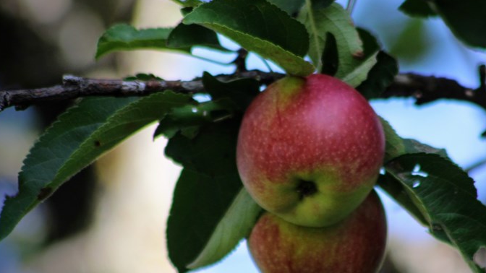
Question: Quick check: width of the apple at (309,149)? Reply in plain English.
Answer: About 66mm.

Question: What's the depth to the apple at (309,149)? Reply in plain English.
Answer: The apple at (309,149) sits about 473mm away.

